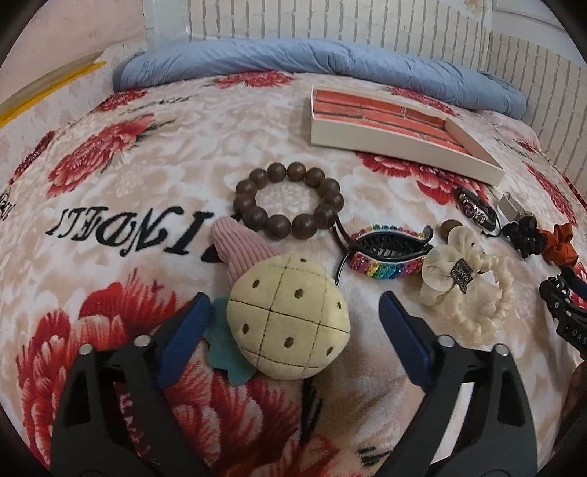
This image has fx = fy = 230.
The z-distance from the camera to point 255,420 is 3.3 in.
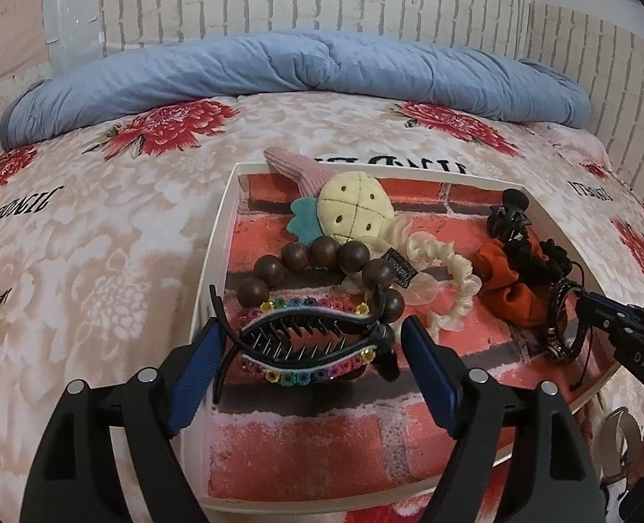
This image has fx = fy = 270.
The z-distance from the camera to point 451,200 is 10.6 in.
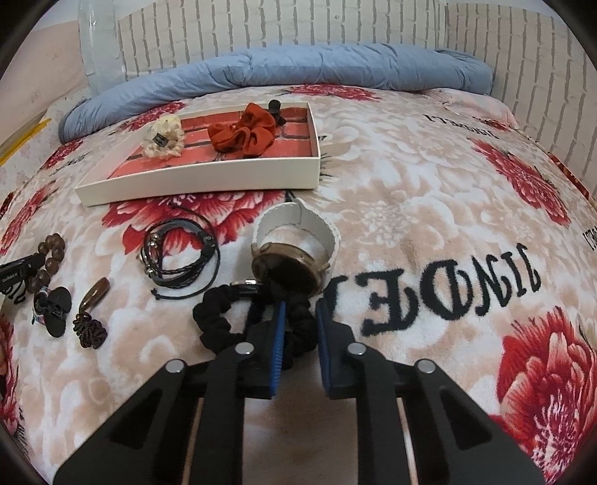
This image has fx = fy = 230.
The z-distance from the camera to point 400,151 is 11.1 in.
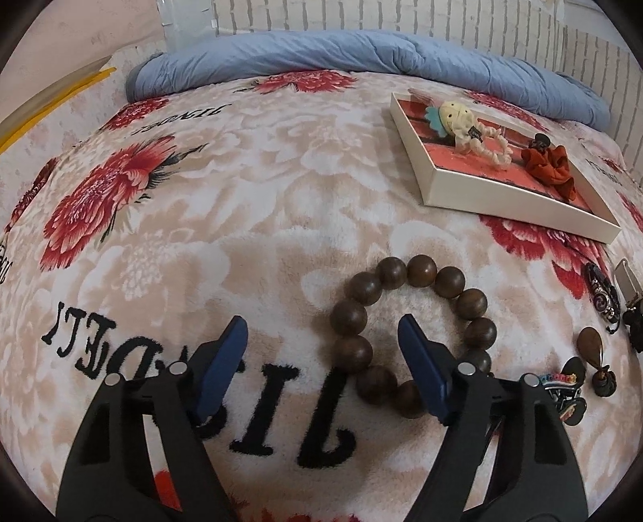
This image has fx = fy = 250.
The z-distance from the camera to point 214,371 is 2.9 in.
